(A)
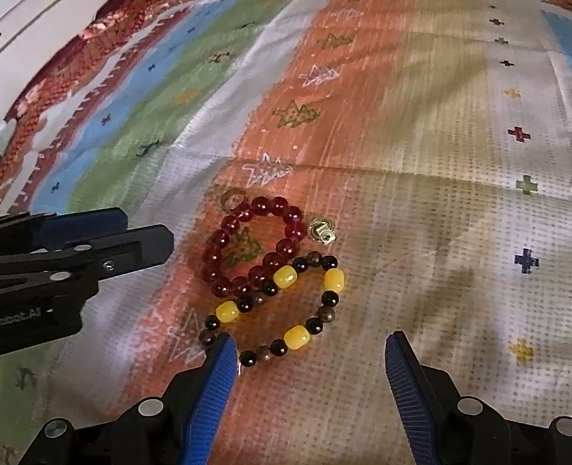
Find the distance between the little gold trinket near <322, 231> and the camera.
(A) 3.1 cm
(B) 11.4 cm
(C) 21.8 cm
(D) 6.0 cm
C
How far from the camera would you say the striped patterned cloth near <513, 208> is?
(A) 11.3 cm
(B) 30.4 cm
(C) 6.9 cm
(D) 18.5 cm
D
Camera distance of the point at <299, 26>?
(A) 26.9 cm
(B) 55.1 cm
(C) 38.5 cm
C
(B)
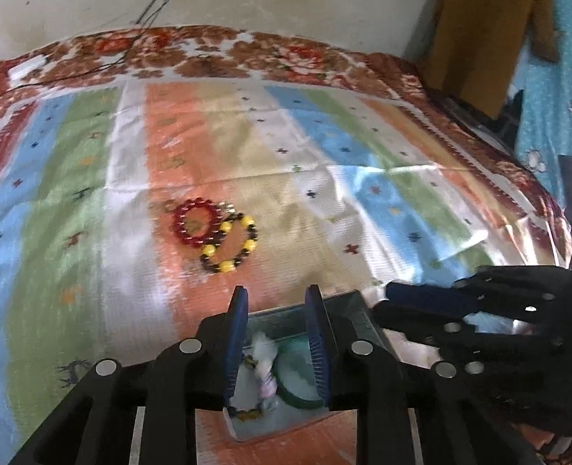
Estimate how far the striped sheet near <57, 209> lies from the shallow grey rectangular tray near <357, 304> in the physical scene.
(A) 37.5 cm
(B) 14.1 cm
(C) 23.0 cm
A
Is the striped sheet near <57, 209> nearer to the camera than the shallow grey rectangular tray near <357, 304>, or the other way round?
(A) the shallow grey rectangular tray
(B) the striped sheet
A
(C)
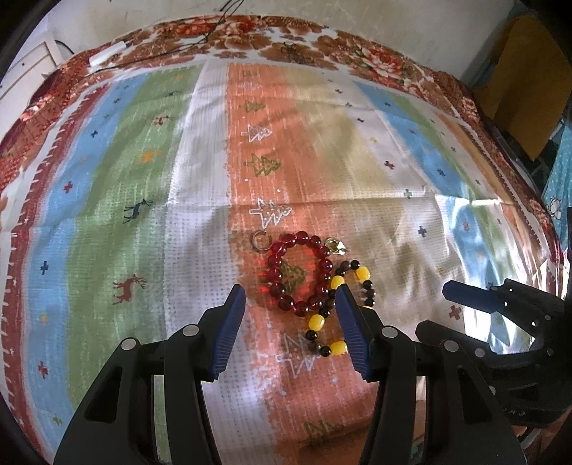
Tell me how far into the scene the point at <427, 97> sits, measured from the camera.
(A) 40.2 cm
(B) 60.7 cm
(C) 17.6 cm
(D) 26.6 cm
B
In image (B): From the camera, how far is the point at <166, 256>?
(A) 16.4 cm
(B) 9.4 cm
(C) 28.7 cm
C
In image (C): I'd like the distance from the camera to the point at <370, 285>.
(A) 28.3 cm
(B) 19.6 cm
B
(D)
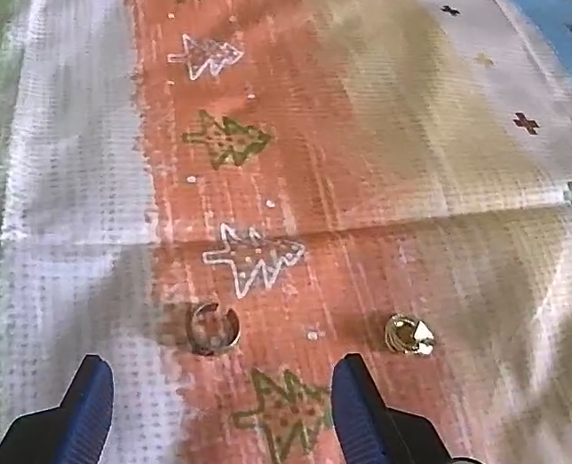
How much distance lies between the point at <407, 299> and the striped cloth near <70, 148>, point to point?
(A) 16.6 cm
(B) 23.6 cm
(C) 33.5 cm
A
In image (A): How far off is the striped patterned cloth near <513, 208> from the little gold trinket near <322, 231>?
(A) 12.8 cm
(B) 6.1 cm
A
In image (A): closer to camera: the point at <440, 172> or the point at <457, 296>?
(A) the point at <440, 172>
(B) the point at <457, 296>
B
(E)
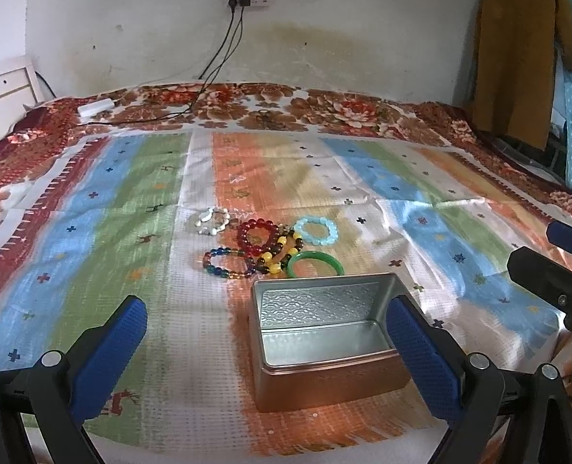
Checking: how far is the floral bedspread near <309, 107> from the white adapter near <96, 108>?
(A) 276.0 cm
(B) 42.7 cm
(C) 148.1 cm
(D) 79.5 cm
D
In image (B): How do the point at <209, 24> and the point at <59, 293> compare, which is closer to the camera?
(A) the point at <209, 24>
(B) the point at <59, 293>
B
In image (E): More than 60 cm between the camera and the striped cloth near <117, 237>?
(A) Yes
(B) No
B
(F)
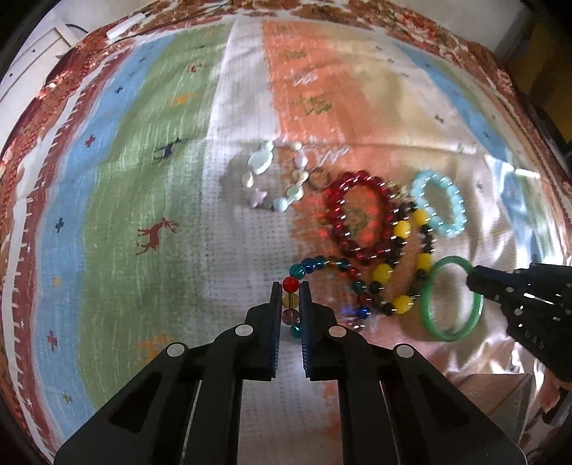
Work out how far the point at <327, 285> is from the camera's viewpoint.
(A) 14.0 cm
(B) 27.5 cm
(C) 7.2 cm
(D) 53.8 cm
A
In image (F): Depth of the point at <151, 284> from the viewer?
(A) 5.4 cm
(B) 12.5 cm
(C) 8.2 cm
B
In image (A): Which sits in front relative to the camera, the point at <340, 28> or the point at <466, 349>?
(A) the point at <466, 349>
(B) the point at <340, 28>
A
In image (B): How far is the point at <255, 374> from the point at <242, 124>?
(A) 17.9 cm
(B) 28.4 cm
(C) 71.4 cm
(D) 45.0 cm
D
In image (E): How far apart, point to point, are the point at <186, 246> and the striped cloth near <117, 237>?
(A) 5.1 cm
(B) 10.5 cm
B
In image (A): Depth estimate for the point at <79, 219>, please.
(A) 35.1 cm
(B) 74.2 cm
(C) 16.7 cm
C
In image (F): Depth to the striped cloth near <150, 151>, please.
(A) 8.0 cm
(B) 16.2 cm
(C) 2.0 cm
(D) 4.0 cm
B
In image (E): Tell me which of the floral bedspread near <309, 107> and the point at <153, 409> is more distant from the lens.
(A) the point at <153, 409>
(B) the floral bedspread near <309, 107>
B
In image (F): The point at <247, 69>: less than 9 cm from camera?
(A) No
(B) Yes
A
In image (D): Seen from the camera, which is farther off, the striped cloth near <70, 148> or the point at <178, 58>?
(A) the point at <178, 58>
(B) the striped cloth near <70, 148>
A
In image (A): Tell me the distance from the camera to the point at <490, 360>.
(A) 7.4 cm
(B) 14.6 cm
B
